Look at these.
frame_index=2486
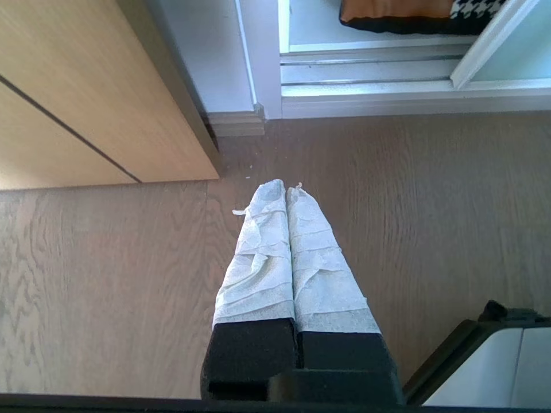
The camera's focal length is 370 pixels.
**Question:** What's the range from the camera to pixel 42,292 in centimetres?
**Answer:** 66.8

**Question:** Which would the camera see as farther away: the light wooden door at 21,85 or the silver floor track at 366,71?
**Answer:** silver floor track

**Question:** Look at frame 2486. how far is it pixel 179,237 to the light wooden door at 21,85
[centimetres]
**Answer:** 38.4

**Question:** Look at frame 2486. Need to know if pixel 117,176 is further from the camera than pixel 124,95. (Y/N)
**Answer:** Y.

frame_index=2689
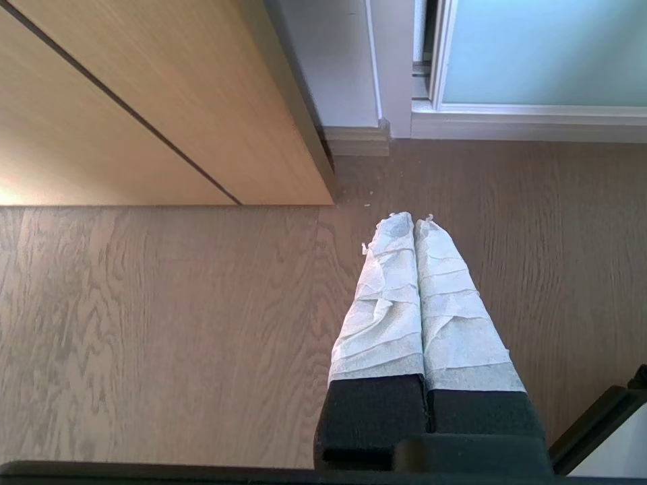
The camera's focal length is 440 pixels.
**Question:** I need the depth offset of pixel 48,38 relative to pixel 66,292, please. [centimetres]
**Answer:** -40.7

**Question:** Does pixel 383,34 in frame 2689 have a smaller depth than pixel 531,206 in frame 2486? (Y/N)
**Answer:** Y.

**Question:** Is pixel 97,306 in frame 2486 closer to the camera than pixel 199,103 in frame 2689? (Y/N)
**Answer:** N.

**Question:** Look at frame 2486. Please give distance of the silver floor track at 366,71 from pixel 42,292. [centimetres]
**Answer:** 72.8

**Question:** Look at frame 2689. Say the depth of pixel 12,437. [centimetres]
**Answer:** 71.8

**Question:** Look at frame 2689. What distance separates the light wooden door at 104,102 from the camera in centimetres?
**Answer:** 43.9

